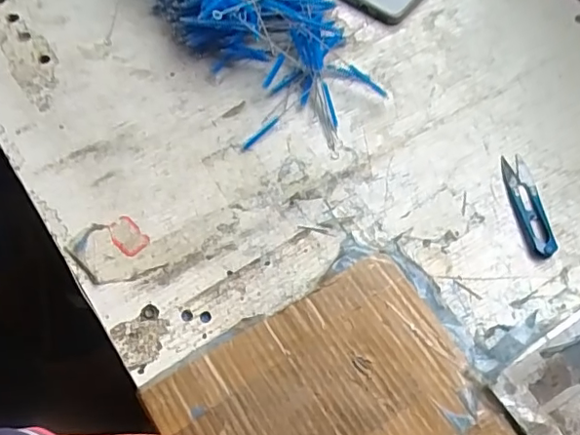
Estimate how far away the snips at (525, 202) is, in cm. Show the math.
Edge pixels: (505, 158), (543, 260)
Actual span ≈ 9.4 cm
Span in the image = √((543 - 505)² + (260 - 158)²) = 109 px
Focal length ≈ 540 px
Depth = focal length · actual span / span in the image = 540 · 9.4 / 109 = 46.6 cm
